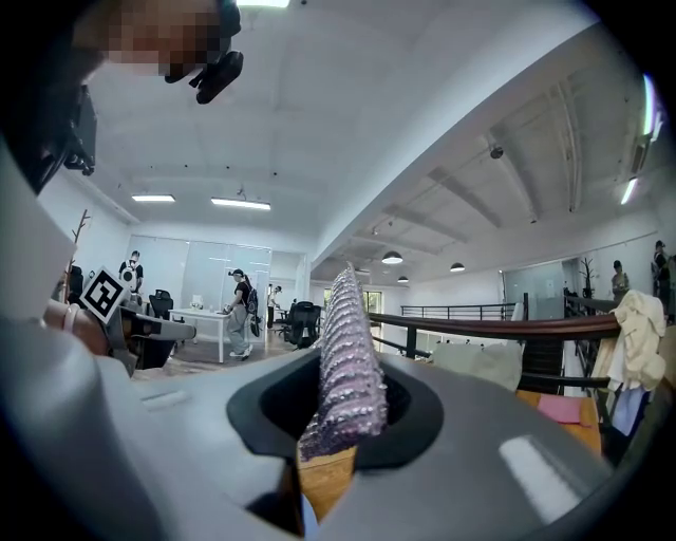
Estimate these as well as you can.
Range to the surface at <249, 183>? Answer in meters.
In this image, the depth of the surface at <249, 183> is roughly 3.02 meters.

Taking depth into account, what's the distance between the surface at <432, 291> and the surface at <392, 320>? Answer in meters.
Straight-line distance, the surface at <432, 291> to the surface at <392, 320>: 5.88 meters.

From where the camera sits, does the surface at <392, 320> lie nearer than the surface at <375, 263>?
yes

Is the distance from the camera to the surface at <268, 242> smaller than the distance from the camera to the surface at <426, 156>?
no

